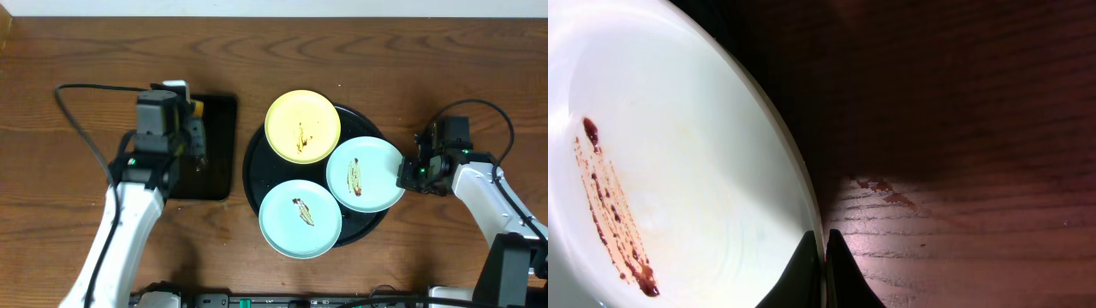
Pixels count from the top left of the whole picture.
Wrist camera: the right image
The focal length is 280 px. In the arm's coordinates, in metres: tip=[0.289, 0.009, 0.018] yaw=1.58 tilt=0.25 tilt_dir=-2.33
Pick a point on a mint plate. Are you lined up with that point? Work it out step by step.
Mint plate: at (676, 154)
Going straight down, the gripper lands at: (828, 224)
Error right in the image ~ -0.061 m
Error up in the image ~ 0.029 m
Image right, in the arm's axes = (cos(yaw), sin(yaw)) = (cos(1.58), sin(1.58)) = (-0.009, 1.000)
Image up, in the arm's axes = (-sin(yaw), cos(yaw)) = (-1.000, -0.009)
Move = error right * image right + error up * image up = -0.061 * (-0.009, 1.000) + 0.029 * (-1.000, -0.009) = (-0.028, -0.061) m
New position = tip + move = (0.289, 0.009) + (-0.028, -0.061) = (0.261, -0.052) m
Length of the move = sqrt((-0.028)**2 + (-0.061)**2) = 0.067 m
Lined up (within 0.02 m)? 0.067 >= 0.02, so no
